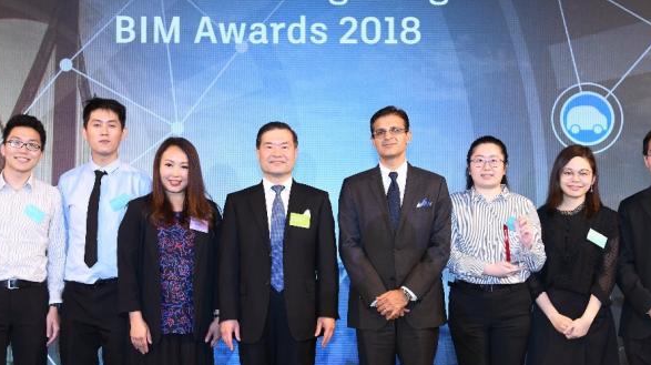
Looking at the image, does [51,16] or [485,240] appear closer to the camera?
[485,240]

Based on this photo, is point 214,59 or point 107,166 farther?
point 214,59

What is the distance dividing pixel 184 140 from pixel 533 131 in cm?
226

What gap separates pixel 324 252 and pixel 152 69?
1945 millimetres

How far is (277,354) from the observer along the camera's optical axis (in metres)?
3.10

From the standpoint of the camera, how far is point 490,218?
3172 millimetres

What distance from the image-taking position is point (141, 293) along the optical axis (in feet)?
10.1

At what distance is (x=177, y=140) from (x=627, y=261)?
202 centimetres

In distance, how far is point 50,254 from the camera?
10.6 ft

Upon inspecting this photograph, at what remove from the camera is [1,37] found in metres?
4.42

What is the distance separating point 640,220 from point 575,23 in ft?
5.44

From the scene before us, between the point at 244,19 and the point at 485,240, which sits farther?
the point at 244,19

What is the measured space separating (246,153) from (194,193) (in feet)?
4.38

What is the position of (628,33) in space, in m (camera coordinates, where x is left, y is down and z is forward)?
(-1.80, -0.88, 4.53)

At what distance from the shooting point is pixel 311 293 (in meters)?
3.06

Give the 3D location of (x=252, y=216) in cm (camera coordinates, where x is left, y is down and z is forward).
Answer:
(30, 14, 310)

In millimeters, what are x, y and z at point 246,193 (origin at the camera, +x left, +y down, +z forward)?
(334, 47, 3162)

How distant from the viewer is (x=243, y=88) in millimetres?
4455

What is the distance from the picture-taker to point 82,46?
4.45 metres

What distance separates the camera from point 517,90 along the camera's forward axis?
14.7 ft

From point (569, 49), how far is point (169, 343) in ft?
9.61
